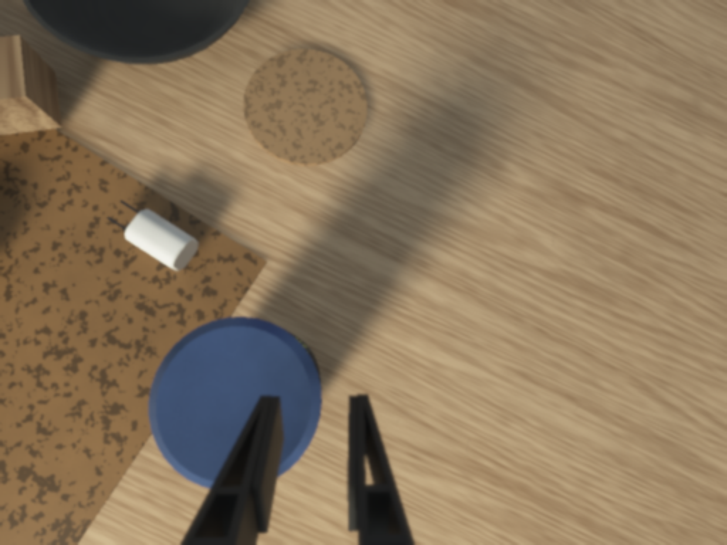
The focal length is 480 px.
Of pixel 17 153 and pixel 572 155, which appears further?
pixel 572 155

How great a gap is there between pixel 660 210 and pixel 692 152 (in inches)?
2.15

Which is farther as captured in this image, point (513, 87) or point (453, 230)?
point (513, 87)

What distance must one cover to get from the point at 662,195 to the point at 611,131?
60 millimetres

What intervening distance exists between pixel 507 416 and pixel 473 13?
0.293 m

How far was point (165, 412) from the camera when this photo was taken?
0.583 ft

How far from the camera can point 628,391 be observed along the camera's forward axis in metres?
0.322

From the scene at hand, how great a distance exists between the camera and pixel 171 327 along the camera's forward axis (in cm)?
29.9

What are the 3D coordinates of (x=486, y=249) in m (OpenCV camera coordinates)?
(0.085, -0.016, 0.328)

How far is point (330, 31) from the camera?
343 mm

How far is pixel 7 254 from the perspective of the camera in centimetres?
29.6

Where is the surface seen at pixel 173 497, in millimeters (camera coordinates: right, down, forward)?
(-114, 135, 285)

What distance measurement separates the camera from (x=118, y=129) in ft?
1.041

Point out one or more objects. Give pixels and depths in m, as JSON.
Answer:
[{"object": "coaster", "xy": [305, 107], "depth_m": 0.328}, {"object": "can", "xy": [226, 392], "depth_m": 0.181}, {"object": "charger", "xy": [159, 239], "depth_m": 0.281}, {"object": "cube", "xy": [26, 90], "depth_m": 0.275}]

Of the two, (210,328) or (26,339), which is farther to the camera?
(26,339)

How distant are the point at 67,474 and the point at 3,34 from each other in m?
0.290

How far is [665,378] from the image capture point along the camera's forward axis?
32.6 centimetres

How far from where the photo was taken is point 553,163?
34.3 cm
